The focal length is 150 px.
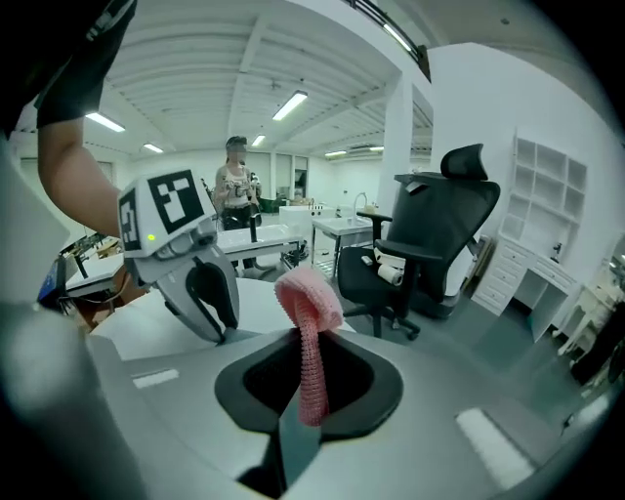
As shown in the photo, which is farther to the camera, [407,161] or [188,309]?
[407,161]

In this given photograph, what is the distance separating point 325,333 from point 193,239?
0.158 meters

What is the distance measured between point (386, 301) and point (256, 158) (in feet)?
19.479

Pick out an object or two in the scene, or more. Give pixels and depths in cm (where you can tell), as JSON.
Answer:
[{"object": "person", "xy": [234, 185]}, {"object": "pink cloth", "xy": [310, 304], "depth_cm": 9.6}]

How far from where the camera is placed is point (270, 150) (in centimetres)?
467.8

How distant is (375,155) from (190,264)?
567.9 centimetres

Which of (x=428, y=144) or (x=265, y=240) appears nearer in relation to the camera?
(x=265, y=240)

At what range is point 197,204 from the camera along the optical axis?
0.426 feet

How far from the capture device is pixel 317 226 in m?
1.579

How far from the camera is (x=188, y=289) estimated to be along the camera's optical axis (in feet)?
0.421

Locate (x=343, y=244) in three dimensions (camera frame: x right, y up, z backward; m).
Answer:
(0.308, 0.075, -1.448)

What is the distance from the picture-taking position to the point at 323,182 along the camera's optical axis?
5687mm

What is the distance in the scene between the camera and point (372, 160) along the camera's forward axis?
4.424m

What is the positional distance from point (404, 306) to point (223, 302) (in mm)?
645

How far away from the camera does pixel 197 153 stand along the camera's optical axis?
11.760 feet

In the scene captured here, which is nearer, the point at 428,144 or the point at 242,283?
the point at 242,283

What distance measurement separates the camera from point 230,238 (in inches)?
40.28

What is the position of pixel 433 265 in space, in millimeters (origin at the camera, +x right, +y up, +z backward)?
(612, -66, -621)
